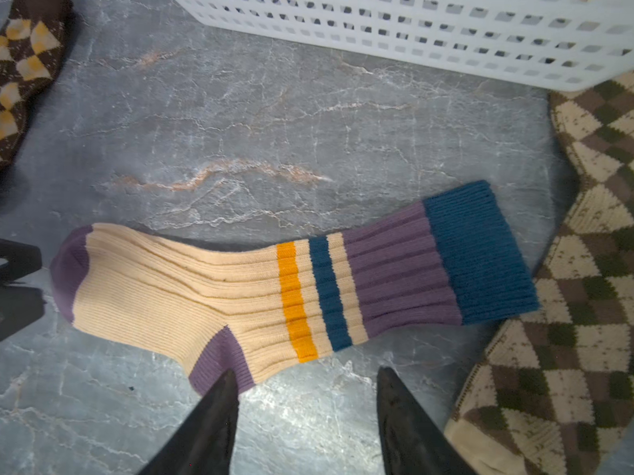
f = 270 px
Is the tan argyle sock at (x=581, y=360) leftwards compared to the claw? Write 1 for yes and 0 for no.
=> 0
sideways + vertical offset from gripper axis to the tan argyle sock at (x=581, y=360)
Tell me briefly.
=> Move 14.8 centimeters right and 3.5 centimeters down.
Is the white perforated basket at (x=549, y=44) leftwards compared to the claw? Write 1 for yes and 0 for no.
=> 0
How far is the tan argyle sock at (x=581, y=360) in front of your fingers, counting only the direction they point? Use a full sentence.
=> To be level with the tan argyle sock at (x=581, y=360), the gripper must still advance 4.0 centimeters.
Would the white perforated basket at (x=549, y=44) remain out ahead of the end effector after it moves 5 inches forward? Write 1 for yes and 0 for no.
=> 0
